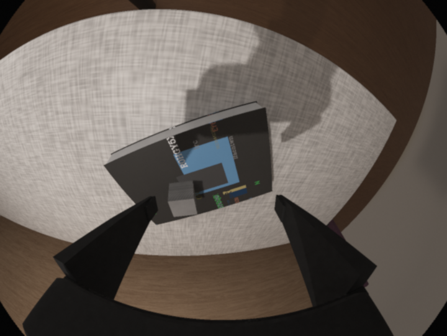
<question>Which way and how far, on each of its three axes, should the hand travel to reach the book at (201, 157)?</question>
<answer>2.0 cm to the left, 2.7 cm up, 7.0 cm forward</answer>
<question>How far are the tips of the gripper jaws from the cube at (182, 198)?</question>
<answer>7.0 cm</answer>
